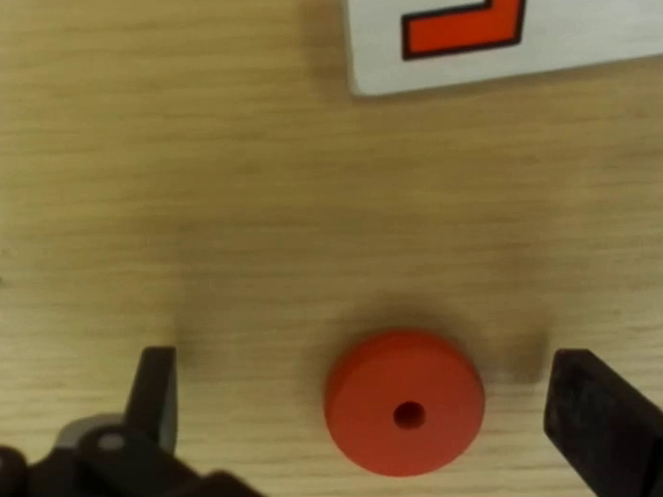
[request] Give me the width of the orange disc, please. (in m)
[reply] 0.037
